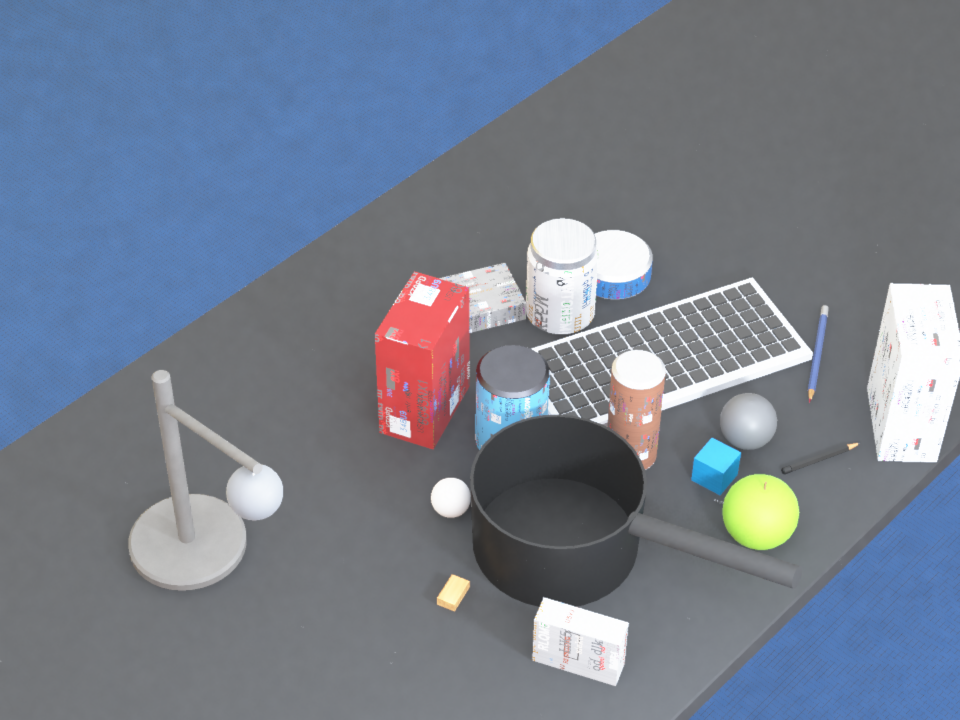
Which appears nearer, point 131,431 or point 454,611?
point 454,611

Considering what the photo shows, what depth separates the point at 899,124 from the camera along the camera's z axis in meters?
2.384

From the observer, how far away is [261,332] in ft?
6.973

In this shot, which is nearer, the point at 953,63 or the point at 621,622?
the point at 621,622

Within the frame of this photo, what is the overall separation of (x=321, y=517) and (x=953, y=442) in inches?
26.10

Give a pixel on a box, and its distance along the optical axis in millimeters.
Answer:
[914,372], 1904 millimeters

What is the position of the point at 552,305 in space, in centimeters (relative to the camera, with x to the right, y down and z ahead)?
(7.8, -5.9, 208.8)

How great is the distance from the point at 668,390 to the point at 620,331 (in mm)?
100

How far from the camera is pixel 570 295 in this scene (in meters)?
2.076

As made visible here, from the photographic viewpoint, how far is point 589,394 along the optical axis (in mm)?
2040

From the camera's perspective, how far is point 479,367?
1.938m

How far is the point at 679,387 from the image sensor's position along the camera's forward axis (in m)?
2.050

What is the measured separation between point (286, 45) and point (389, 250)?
1899mm

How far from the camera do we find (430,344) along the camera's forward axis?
1.906 m

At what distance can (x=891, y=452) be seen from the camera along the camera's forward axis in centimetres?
198.9

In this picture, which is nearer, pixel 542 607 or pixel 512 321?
pixel 542 607

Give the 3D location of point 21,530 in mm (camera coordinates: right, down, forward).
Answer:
(-458, 170, 1929)

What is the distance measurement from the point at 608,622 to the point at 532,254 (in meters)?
0.466

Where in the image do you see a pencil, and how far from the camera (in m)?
(818,458), 1.993 m
